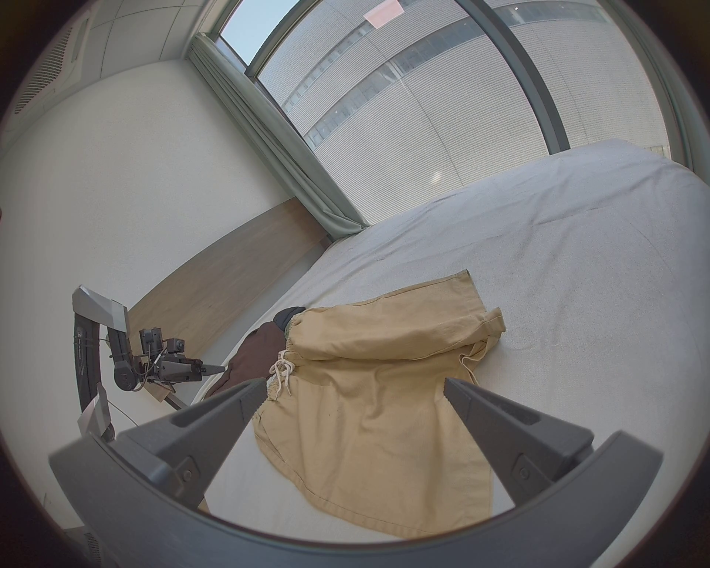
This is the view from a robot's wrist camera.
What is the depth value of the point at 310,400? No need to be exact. Around 30 cm.
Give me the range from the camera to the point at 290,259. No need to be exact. Somewhere near 119 cm.
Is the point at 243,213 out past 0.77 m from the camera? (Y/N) Y
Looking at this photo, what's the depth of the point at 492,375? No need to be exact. Roughly 18 cm.
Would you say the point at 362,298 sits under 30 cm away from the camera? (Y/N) N
